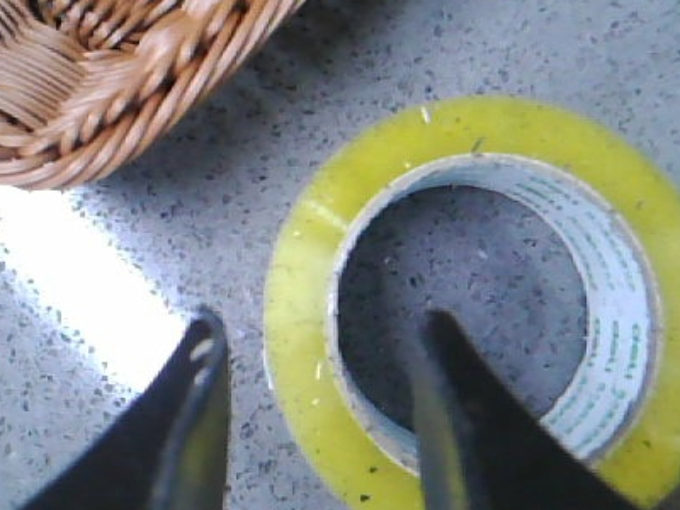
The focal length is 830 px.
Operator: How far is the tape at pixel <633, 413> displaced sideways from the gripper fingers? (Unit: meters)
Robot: 0.075 m right.
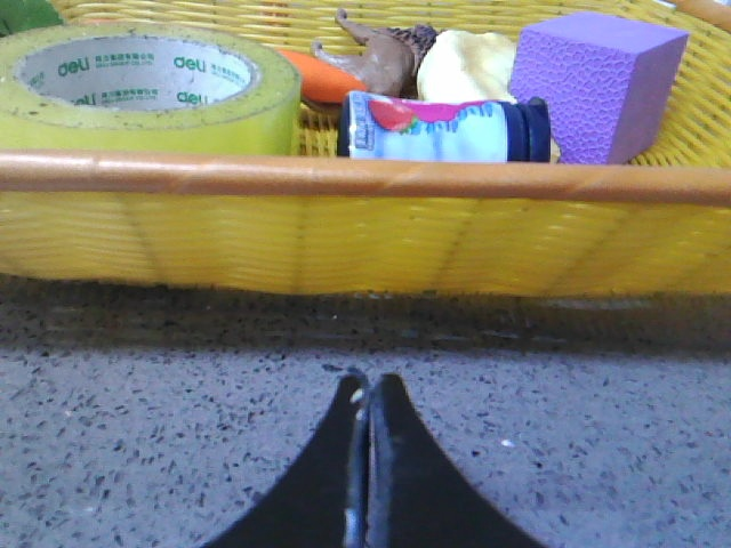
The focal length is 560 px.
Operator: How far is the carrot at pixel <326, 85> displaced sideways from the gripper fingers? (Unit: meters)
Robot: 0.020 m left.
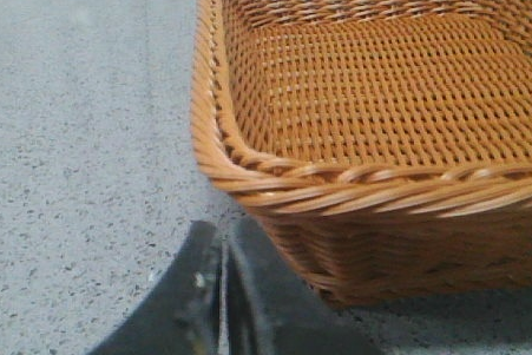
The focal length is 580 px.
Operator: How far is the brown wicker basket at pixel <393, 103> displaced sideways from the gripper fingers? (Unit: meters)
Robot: 0.099 m right.
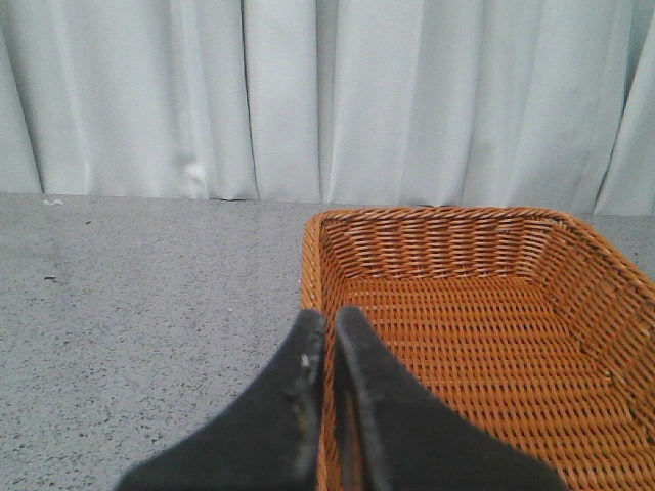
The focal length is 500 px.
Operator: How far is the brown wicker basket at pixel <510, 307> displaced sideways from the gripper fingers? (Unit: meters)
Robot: 0.154 m right.
